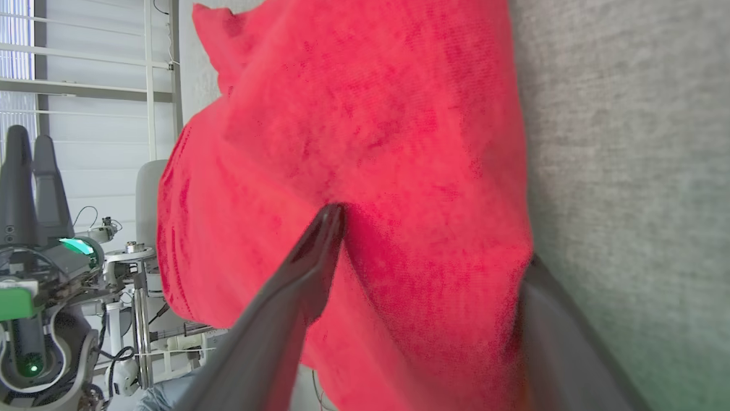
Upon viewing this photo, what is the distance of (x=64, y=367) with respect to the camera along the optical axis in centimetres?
27.8

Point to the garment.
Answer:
(372, 104)

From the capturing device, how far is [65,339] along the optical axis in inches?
11.13

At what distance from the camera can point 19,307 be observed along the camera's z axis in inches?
9.62

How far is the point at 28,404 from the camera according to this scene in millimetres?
263

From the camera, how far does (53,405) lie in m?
0.272

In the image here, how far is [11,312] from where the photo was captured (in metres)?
0.244
